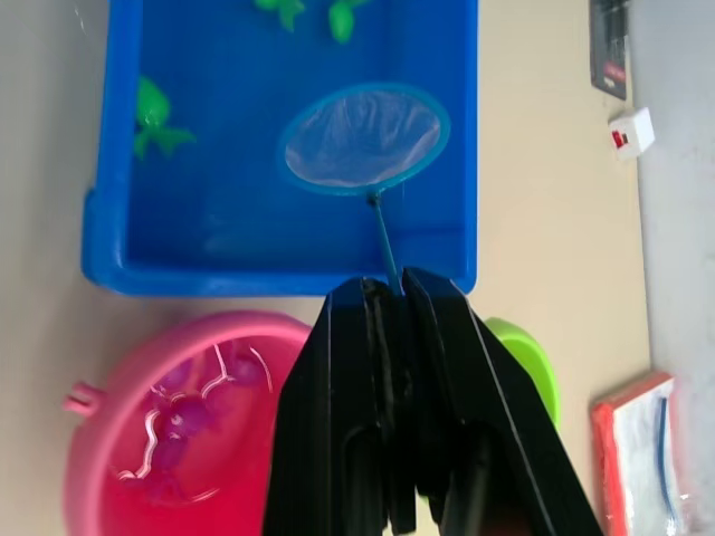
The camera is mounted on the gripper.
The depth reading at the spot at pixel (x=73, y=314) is 211 mm.
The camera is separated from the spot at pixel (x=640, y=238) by 606 mm.
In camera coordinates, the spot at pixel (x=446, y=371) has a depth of 62 mm.
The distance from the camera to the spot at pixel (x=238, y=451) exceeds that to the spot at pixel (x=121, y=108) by 77 mm.
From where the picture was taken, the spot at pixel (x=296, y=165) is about 205 mm away.
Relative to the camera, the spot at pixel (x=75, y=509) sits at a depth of 158 mm.
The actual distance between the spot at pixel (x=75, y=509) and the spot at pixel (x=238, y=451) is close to 91 mm.
